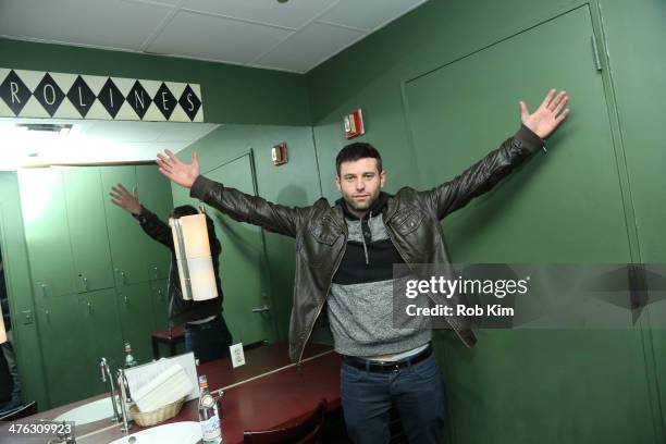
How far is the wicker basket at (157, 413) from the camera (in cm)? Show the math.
Endpoints: (129, 410), (183, 405)
Real size: about 23.8 cm
Size in pixels = sqrt((183 - 129)^2 + (410 - 405)^2) = 54 px
Focal length: about 460 px
Distance from the camera = focal length * real size / size in pixels = 460 * 23.8 / 54 = 202.7 cm
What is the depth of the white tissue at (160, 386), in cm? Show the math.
Endpoints: (138, 409), (187, 374)
Real size: about 27.5 cm
Size in pixels = sqrt((187 - 138)^2 + (409 - 374)^2) = 60 px
Distance from the camera = focal length * real size / size in pixels = 460 * 27.5 / 60 = 210.8 cm
